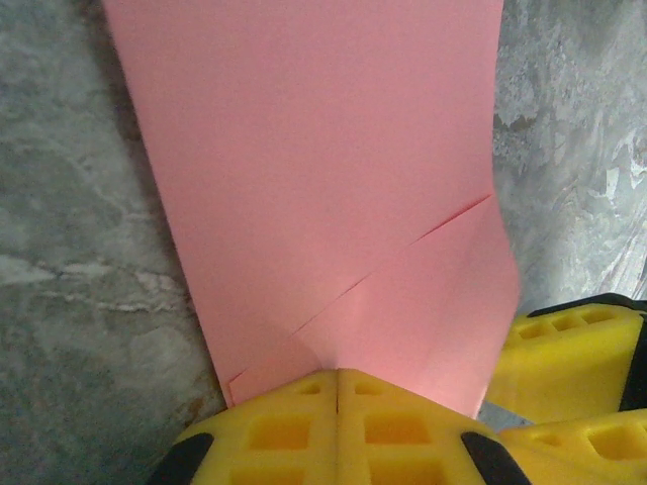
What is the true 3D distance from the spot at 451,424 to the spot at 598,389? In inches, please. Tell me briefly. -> The distance separating the spot at 451,424 and the spot at 598,389 is roughly 4.6 inches.
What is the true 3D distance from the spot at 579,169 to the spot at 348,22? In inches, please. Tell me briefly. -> The distance separating the spot at 579,169 and the spot at 348,22 is roughly 6.5 inches.
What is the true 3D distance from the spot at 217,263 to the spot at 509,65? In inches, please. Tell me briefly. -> The distance separating the spot at 217,263 and the spot at 509,65 is roughly 4.0 inches.
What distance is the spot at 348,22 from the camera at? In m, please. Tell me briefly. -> The spot at 348,22 sits 0.070 meters from the camera.
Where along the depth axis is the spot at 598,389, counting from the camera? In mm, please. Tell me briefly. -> The estimated depth of the spot at 598,389 from the camera is 146 millimeters.
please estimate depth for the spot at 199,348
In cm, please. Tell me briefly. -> The spot at 199,348 appears at a camera distance of 6.6 centimeters.
